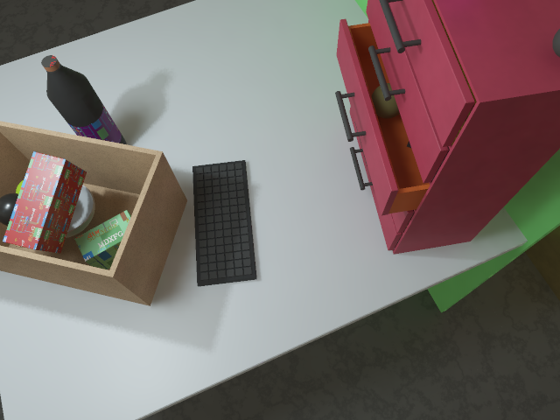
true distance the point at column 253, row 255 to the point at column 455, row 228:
43 cm
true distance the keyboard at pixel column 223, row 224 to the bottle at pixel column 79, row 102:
40 cm
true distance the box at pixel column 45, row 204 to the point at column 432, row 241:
78 cm
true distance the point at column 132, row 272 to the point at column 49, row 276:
21 cm
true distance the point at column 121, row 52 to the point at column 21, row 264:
69 cm
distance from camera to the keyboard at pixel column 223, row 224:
105 cm
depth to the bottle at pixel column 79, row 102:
95 cm
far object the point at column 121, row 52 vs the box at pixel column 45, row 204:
the point at column 121, row 52
